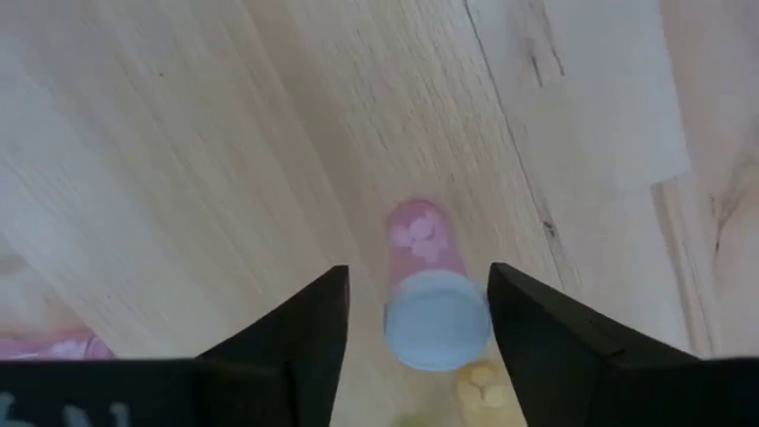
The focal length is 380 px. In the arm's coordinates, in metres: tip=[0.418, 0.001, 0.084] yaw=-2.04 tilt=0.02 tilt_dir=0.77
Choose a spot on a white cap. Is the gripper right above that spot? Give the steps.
White cap: at (438, 323)
Where the gripper would land: (419, 281)
Offset right in the image: about 0.004 m
Offset up in the image: about -0.004 m
Image right, in the arm's axes = (cos(yaw), sin(yaw)) = (cos(-2.04), sin(-2.04)) = (-0.452, -0.892)
Image up, in the arm's axes = (-sin(yaw), cos(yaw)) = (0.892, -0.452)
Move = offset right * image right + offset up * image up = 0.004 * (-0.452, -0.892) + (-0.004) * (0.892, -0.452) = (-0.005, -0.002) m
Target = tip + move = (0.418, 0.001) + (-0.005, -0.002) = (0.413, -0.001) m
Distance to move = sqrt((-0.005)^2 + (-0.002)^2) = 0.005 m
Lined up (within 0.02 m)? 0.005 < 0.02, so yes
